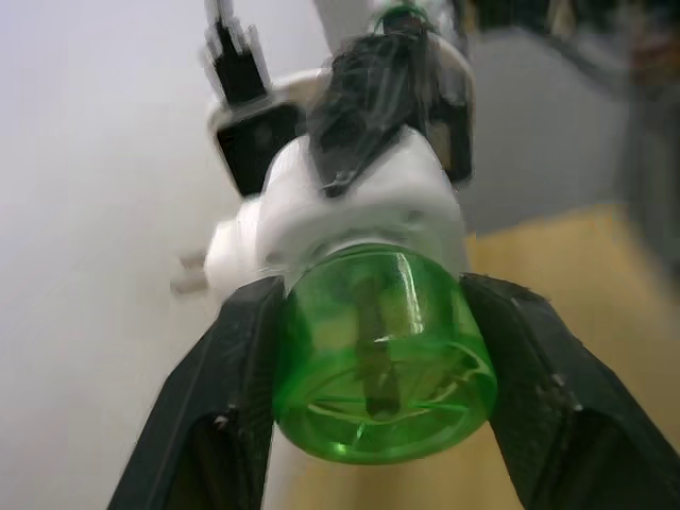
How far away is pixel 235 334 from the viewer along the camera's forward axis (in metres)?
0.07

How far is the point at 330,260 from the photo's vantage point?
92 mm

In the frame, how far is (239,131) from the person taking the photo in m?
0.18

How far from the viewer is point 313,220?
3.84 inches

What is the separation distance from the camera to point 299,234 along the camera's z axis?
9.9cm

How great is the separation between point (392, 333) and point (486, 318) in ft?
0.06

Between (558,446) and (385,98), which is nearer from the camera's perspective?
(558,446)

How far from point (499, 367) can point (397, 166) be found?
5.0 cm

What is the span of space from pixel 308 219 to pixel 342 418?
0.144ft

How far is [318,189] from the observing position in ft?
0.32

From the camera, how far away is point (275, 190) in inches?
4.32

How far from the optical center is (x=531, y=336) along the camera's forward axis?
0.223ft

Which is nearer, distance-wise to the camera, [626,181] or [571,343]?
[571,343]

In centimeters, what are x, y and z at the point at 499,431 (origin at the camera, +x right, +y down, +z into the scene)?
(2.9, 3.3, 7.6)

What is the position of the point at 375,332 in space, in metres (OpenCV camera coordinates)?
(0.006, 0.015, 0.079)

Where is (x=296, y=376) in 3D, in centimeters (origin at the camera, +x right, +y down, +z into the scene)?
(-0.8, 2.3, 7.8)

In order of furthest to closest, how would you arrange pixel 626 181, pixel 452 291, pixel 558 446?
pixel 626 181 > pixel 452 291 > pixel 558 446

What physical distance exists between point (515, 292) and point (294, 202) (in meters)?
0.05

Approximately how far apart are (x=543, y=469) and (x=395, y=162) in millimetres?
69

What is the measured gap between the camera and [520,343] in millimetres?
69

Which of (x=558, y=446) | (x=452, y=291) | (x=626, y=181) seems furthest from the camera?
(x=626, y=181)

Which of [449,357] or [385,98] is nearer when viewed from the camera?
[449,357]
